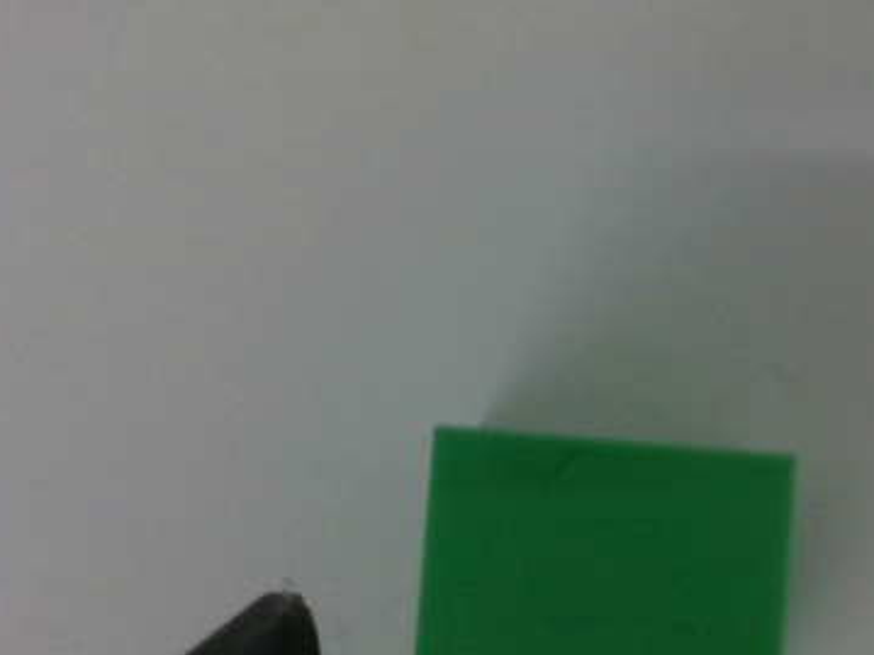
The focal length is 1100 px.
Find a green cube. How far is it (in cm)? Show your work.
Pixel: (607, 541)
Endpoints: (419, 609), (781, 637)
Size in pixels = √((781 - 419)² + (637 - 609)²) = 363 px
Real size ≈ 4.9 cm
Depth = focal length · real size / size in pixels = 1100 · 4.9 / 363 = 14.8 cm
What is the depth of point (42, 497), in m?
0.194
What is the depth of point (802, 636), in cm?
19.3
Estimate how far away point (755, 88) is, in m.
0.200
